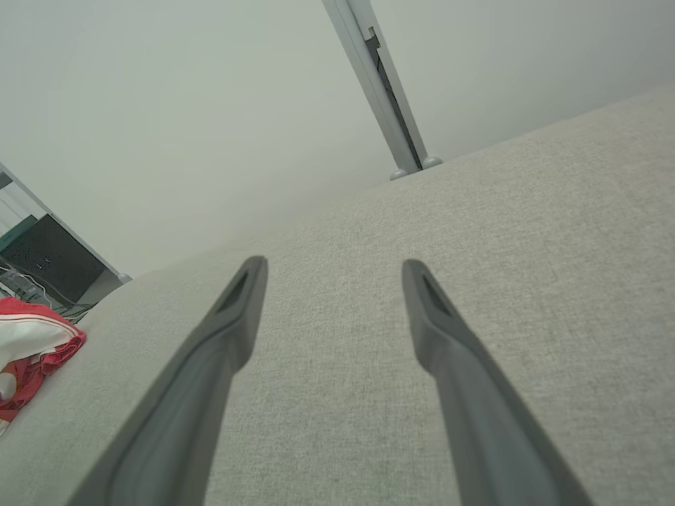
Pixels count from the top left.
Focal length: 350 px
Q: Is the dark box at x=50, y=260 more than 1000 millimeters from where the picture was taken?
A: yes
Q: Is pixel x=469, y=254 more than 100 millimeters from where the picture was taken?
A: yes
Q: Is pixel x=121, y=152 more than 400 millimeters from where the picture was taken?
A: yes
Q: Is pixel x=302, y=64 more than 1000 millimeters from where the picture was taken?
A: no
